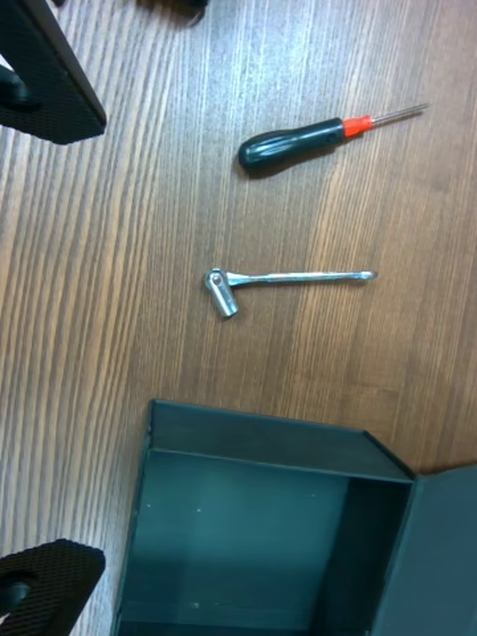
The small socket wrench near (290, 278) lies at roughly 32.3 cm from the camera.
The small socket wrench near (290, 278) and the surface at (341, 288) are 4.4 cm apart.
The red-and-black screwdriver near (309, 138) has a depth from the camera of 30.2 cm.
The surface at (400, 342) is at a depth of 35.0 cm.
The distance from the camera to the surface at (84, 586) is 7.7 cm.
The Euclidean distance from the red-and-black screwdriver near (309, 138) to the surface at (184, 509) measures 29.5 cm.
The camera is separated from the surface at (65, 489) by 32.3 cm.
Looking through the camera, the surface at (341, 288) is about 33.7 cm away.
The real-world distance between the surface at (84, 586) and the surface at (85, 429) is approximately 26.0 cm.
